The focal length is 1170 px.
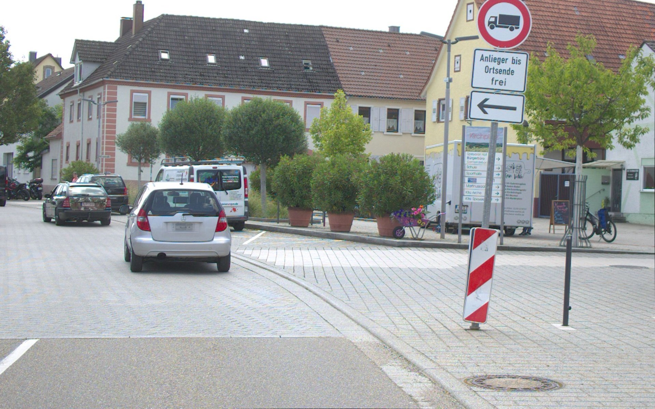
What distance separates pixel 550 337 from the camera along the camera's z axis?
1207 centimetres

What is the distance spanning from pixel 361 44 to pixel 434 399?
69.5 meters

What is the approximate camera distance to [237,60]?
238ft

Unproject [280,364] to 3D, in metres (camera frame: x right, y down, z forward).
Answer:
(-0.38, 1.39, 9.92)

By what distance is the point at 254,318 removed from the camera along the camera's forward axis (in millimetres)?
13872

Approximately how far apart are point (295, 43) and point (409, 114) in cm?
860

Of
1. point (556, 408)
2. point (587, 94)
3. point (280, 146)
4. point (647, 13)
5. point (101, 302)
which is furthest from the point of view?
point (647, 13)

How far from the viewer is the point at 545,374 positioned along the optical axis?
376 inches

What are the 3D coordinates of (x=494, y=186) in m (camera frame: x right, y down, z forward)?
(4.05, -0.32, 27.94)

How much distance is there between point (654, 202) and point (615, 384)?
45040 mm

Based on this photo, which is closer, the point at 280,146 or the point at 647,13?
the point at 280,146

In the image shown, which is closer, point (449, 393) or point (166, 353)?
point (449, 393)

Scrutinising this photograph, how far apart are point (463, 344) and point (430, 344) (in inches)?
12.7

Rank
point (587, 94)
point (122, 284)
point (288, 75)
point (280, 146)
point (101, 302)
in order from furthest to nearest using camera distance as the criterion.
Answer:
1. point (288, 75)
2. point (280, 146)
3. point (587, 94)
4. point (122, 284)
5. point (101, 302)

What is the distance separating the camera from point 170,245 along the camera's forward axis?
19.8m

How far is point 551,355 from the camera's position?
10685mm

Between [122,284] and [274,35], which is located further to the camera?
[274,35]

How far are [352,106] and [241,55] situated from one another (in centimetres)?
1483

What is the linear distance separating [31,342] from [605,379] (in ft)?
17.7

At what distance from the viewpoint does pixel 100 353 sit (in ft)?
34.7

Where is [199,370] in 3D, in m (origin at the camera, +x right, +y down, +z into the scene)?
(-1.03, 1.37, 9.51)

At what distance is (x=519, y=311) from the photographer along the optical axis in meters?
14.9

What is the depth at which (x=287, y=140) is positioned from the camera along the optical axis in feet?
133
